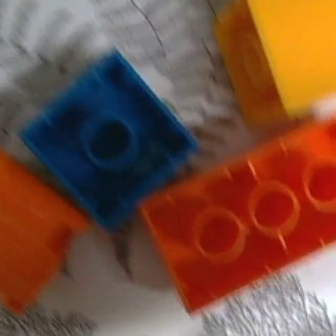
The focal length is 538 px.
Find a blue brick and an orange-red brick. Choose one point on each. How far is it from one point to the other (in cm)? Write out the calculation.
Blue brick: at (110, 141), depth ≈ 13.5 cm
Orange-red brick: at (269, 209), depth ≈ 14.1 cm
Offset across the image ≈ 4.5 cm
Depth offset = 14.1 - 13.5 = 0.6 cm
Total distance = sqrt(offset across the image^2 + depth offset^2) = sqrt(4.5^2 + 0.6^2) = 4.5 cm
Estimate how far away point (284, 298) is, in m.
0.164
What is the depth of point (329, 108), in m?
0.160
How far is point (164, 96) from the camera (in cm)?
15.4
